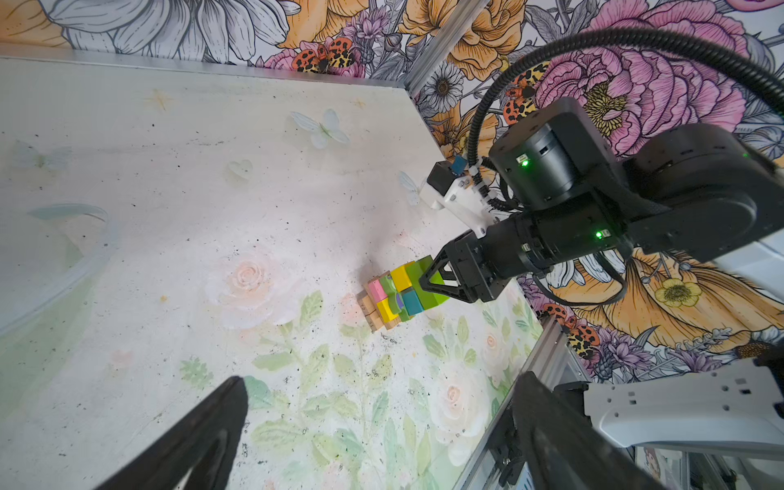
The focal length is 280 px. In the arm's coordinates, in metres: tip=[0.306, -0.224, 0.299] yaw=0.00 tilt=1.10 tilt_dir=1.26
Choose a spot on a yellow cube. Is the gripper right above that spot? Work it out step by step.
Yellow cube: at (401, 279)
Where the gripper would land: (244, 409)
Offset right in the picture ≈ 0.159 m
Offset up in the picture ≈ 0.147 m
Picture right, in the arm's axes = (cos(yaw), sin(yaw)) = (cos(0.00), sin(0.00)) = (1.000, 0.000)
Picture up, in the arm's axes = (-sin(yaw), cos(yaw)) = (0.000, 1.000)
Move = offset right · picture right + offset up · picture up = 0.159 · (1.000, 0.000) + 0.147 · (0.000, 1.000) = (0.159, 0.147) m
New position = tip + move = (0.306, -0.224) + (0.159, 0.147) = (0.465, -0.077) m
Distance to move = √(0.159² + 0.147²) = 0.217 m
Lined up (within 0.02 m)? 0.217 ≥ 0.02, so no
